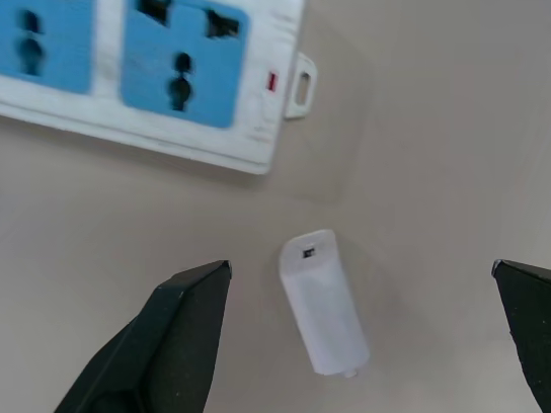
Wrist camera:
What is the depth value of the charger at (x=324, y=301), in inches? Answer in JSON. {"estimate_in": 6.4}
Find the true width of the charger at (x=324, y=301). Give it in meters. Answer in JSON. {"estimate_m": 0.025}
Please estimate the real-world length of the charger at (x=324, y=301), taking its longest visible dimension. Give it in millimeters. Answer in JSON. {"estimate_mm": 62}
